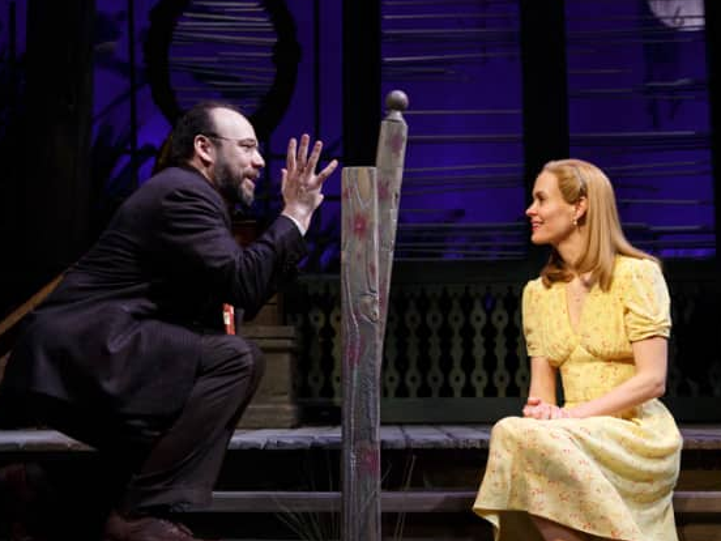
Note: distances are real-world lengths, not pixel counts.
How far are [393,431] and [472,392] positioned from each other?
208 cm

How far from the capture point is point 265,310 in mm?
6113

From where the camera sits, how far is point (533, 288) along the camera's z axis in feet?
11.8

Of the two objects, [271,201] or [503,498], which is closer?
[503,498]

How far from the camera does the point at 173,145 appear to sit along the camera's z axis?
328 cm

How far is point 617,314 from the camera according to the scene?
338 centimetres

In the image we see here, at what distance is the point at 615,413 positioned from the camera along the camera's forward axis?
3274 millimetres

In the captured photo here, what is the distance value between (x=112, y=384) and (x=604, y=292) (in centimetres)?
154

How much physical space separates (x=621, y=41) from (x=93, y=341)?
4.88 meters

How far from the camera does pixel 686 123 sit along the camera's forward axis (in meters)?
6.98

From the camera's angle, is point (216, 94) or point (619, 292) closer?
point (619, 292)

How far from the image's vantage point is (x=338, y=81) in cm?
811

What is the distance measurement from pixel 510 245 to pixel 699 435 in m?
2.40

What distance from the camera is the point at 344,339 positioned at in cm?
318

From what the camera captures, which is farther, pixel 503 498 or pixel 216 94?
pixel 216 94

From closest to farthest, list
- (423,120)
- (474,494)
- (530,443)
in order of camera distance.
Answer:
(530,443) → (474,494) → (423,120)

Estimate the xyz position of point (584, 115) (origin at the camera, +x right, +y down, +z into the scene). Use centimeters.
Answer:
(142, -98, 686)

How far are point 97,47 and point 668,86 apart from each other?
4494 millimetres

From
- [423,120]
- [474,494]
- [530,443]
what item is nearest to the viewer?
[530,443]

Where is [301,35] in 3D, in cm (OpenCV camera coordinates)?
(-44, -174, 803)

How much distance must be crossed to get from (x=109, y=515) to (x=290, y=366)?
112 inches

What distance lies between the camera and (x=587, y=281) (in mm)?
3494

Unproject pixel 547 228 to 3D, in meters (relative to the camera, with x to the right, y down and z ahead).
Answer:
(0.60, -0.14, 3.45)
